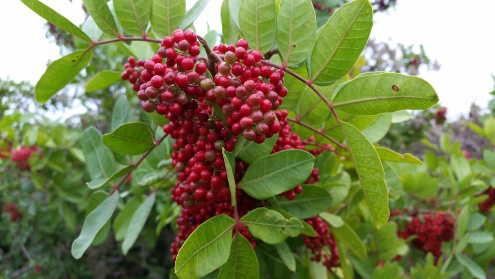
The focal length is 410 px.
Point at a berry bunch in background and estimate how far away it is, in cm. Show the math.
Pixel: (429, 232)
Edges: (399, 237), (453, 227)
Apparent size = sqrt((453 - 399)^2 + (237 - 227)^2) = 55 px
True size ≈ 6.9 cm
Depth = focal length * true size / apparent size = 410 * 6.9 / 55 = 51.4 cm
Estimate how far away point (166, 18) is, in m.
0.260
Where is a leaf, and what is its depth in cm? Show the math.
Pixel: (384, 94)
Edges: (331, 100), (434, 91)
Apparent size = sqrt((434 - 331)^2 + (100 - 91)^2) = 103 px
True size ≈ 5.4 cm
Depth = focal length * true size / apparent size = 410 * 5.4 / 103 = 21.5 cm
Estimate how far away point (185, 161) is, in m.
0.269
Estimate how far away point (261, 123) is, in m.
0.213
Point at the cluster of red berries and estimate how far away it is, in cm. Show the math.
Pixel: (208, 128)
Edges: (192, 31), (252, 245)
Apparent size = sqrt((252 - 192)^2 + (245 - 31)^2) = 222 px
True size ≈ 12.9 cm
Depth = focal length * true size / apparent size = 410 * 12.9 / 222 = 23.8 cm
